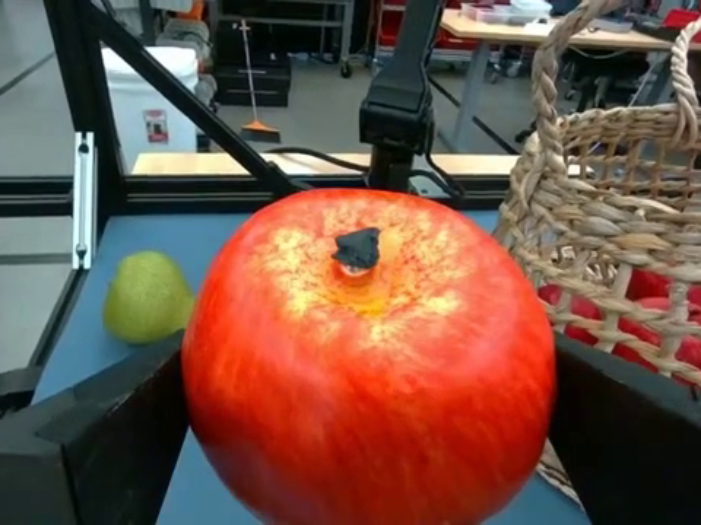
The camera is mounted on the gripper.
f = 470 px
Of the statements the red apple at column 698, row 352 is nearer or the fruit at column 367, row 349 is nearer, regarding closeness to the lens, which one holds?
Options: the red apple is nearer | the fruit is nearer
the fruit is nearer
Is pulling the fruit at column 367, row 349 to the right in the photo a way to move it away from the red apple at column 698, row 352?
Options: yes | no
no
